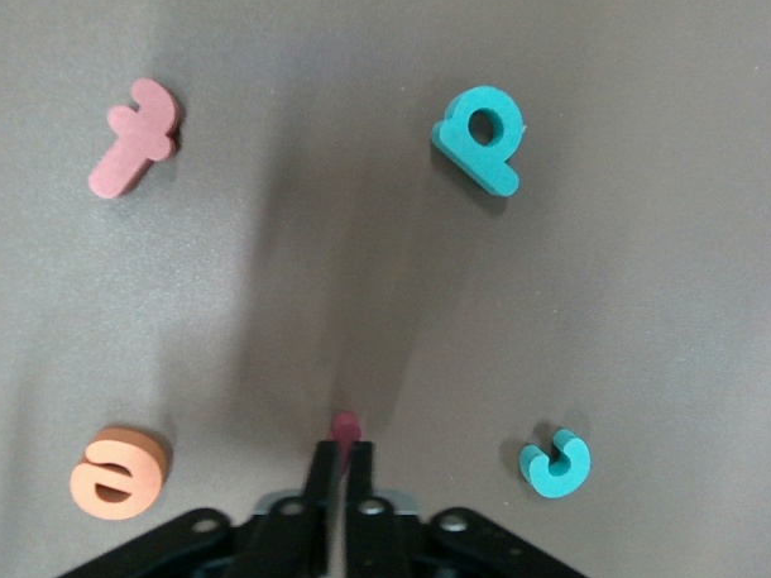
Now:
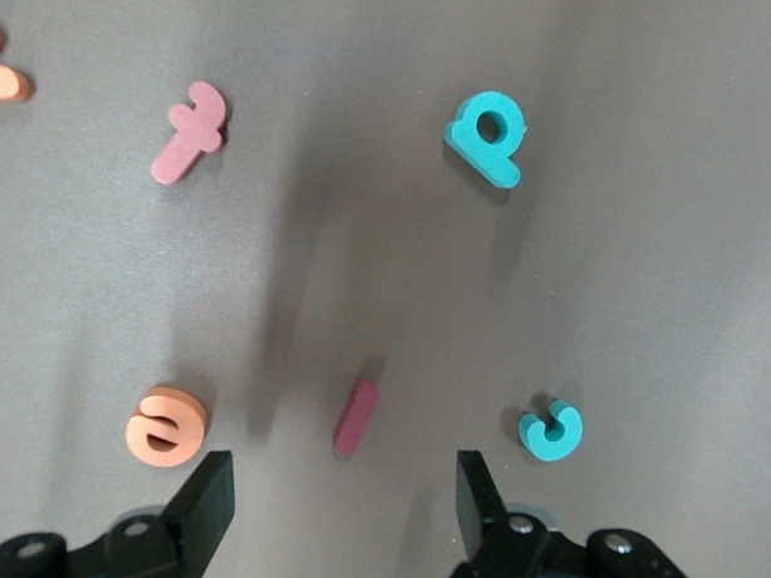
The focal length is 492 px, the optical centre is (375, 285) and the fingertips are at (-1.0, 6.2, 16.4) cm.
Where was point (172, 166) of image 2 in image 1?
[115, 177]
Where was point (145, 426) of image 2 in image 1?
[93, 475]
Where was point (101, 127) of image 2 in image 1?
[30, 132]
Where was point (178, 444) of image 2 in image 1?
[132, 494]
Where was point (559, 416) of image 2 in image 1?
[564, 448]
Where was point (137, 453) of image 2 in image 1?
[84, 505]
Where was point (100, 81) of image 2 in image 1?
[27, 79]
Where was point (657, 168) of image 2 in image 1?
[672, 171]
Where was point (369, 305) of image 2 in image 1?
[351, 330]
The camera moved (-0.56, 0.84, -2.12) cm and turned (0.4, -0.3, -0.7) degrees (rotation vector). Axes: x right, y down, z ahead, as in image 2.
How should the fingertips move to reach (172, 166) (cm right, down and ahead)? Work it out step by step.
Same point in image 1: (115, 177)
Lens distortion: small
Corrected for the turn = (115, 177) rotated by (-0.4, 0.3, 0.7) degrees = (120, 178)
Disparity in x = 120 - 172 = -52 px
Pixels from centre = 120 - 375 = -255 px
Depth = (focal length * move right - pixels from centre * move ahead) / disparity = (492 * (-0.56) - (-255) * (-2.12)) / (-52) = (-275.52 - 540.6) / (-52) = -816.12 / (-52) = 15.7 cm
Right of the camera = (x - centre x) * depth / focal length = (172 - 375) * 15.7 / 492 = -6.5 cm
Down from the camera = (y - centre y) * depth / focal length = (166 - 285) * 15.7 / 492 = -3.8 cm
From the fingertips = (right, down, depth) - fingertips = (-6.5, -3.8, 15.7) - (-1.0, 6.2, 16.4) = (-5.5, -10.0, -0.7) cm
Between the fingers? no
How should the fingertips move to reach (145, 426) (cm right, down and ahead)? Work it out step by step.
Same point in image 1: (93, 475)
Lens distortion: small
Corrected for the turn = (93, 475) rotated by (-0.4, 0.3, 0.7) degrees = (93, 475)
Disparity in x = 93 - 145 = -52 px
Pixels from centre = 93 - 375 = -282 px
Depth = (focal length * move right - pixels from centre * move ahead) / disparity = (492 * (-0.56) - (-282) * (-2.12)) / (-52) = (-275.52 - 597.84) / (-52) = -873.36 / (-52) = 16.8 cm
Right of the camera = (x - centre x) * depth / focal length = (145 - 375) * 16.8 / 492 = -7.9 cm
Down from the camera = (y - centre y) * depth / focal length = (426 - 285) * 16.8 / 492 = 4.8 cm
From the fingertips = (right, down, depth) - fingertips = (-7.9, 4.8, 16.8) - (-1.0, 6.2, 16.4) = (-6.9, -1.4, 0.4) cm
Between the fingers? no
